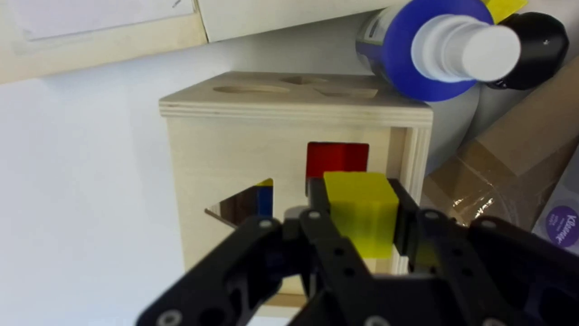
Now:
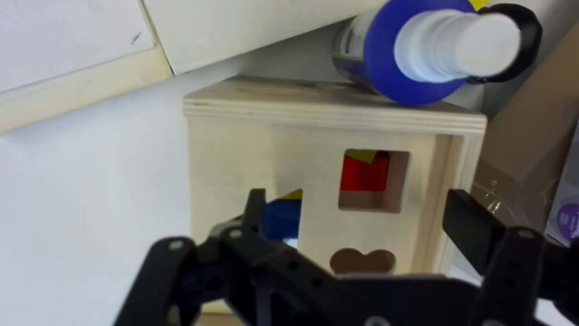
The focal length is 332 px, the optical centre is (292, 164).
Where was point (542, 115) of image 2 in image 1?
[549, 121]
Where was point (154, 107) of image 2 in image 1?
[185, 70]
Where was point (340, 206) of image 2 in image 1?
moved
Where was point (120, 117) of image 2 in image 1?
[152, 76]
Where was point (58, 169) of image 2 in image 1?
[91, 117]
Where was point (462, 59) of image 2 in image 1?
[468, 64]
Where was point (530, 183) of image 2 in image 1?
[527, 184]
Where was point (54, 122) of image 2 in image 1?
[92, 73]
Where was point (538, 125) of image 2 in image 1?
[544, 130]
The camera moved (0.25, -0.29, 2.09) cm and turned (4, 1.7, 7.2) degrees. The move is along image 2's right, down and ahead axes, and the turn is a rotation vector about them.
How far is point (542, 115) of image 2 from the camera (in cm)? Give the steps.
Match in image 1: (549, 121)
Lens distortion: small
Without the rotation = (549, 121) rotated by (-4, -1.7, -7.2) degrees = (526, 115)
Disparity in x = 526 - 542 = -16 px
Pixels from centre = 526 - 292 = 234 px
Depth = (focal length · move right - pixels from centre · move ahead) / disparity = (332 · 0.25 - 234 · 2.09) / (-16) = (83 - 489.06) / (-16) = -406.06 / (-16) = 25.4 cm
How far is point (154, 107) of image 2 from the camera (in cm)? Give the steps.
Match in image 1: (185, 70)
Lens distortion: small
Without the rotation = (185, 70) rotated by (-4, -1.7, -7.2) degrees = (166, 108)
Disparity in x = 166 - 154 = 12 px
Pixels from centre = 166 - 292 = -126 px
Depth = (focal length · move right - pixels from centre · move ahead) / disparity = (332 · 0.25 - (-126) · 2.09) / 12 = (83 - (-263.34)) / 12 = 346.34 / 12 = 28.9 cm
